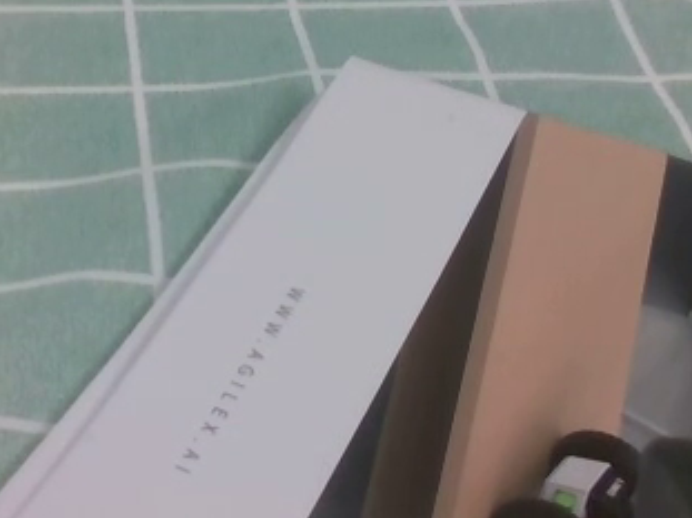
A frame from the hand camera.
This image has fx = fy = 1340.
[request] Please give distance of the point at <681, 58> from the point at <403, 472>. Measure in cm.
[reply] 18.9 cm
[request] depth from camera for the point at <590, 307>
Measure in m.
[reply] 0.301 m
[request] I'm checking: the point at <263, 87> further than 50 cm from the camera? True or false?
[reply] False
